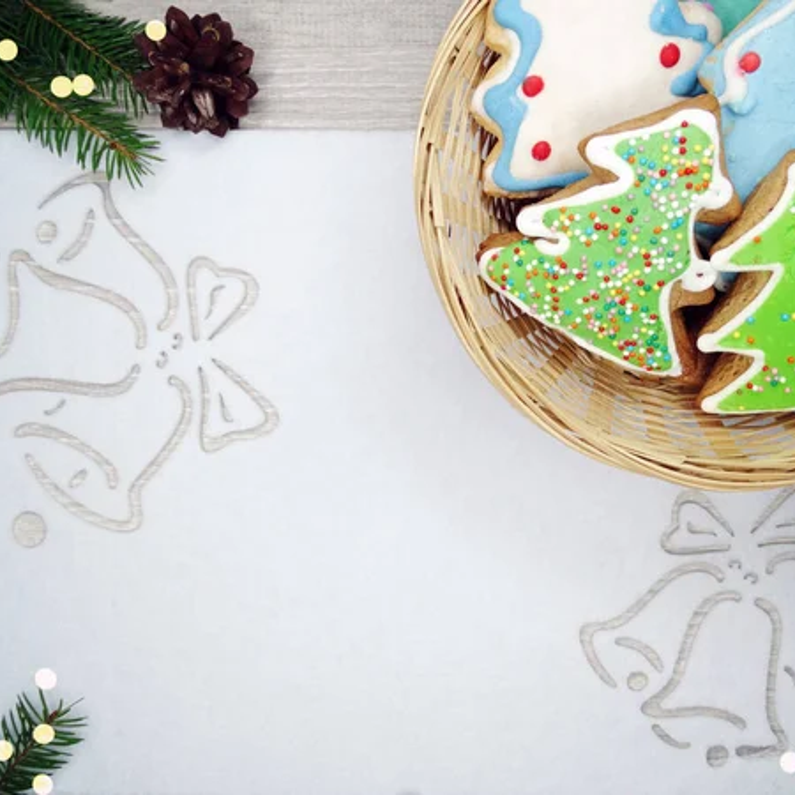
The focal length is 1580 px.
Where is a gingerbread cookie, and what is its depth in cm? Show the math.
Location: (624, 242)
Edge pixels: (571, 338), (709, 98)
Span in the image = sqrt((709 - 571)^2 + (338 - 98)^2) = 277 px
True span ≈ 9.2 cm
Distance from the camera = focal length * true span / span in the image = 1580 * 9.2 / 277 = 52.5 cm
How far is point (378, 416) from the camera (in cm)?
59.2
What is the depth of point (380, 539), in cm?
59.4
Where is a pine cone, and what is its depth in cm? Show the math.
Location: (196, 73)
Edge pixels: (165, 16), (228, 129)
Span in the image = sqrt((228 - 165)^2 + (129 - 16)^2) = 129 px
True span ≈ 4.7 cm
Distance from the camera = focal length * true span / span in the image = 1580 * 4.7 / 129 = 57.6 cm
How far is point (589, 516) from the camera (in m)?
0.59
